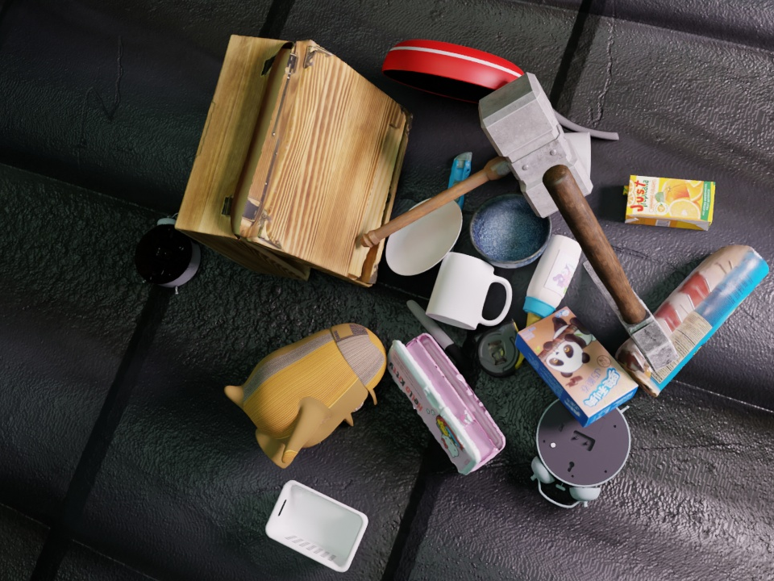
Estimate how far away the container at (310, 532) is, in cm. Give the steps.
Edges: (274, 506), (358, 546)
Physical size across the view ≈ 12.8 cm
Apparent size = √((358 − 274)² + (546 − 506)²) = 93 px
Focal length ≈ 740 px
Distance = focal length × physical size ÷ apparent size = 740 × 12.8 ÷ 93 = 101.8 cm
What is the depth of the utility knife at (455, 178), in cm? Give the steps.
Edges: (470, 151), (458, 207)
Physical size across the view ≈ 8.6 cm
Apparent size = √((470 − 458)² + (207 − 151)²) = 57 px
Distance = focal length × physical size ÷ apparent size = 740 × 8.6 ÷ 57 = 111.6 cm
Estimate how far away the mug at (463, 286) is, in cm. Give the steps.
Edges: (435, 281), (511, 306)
Physical size across the view ≈ 11.3 cm
Apparent size = √((511 − 435)² + (306 − 281)²) = 80 px
Distance = focal length × physical size ÷ apparent size = 740 × 11.3 ÷ 80 = 104.5 cm
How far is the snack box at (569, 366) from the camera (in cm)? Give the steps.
Edges: (537, 321), (612, 409)
Physical size across the view ≈ 15.4 cm
Apparent size = √((612 − 537)² + (409 − 321)²) = 116 px
Distance = focal length × physical size ÷ apparent size = 740 × 15.4 ÷ 116 = 98.2 cm
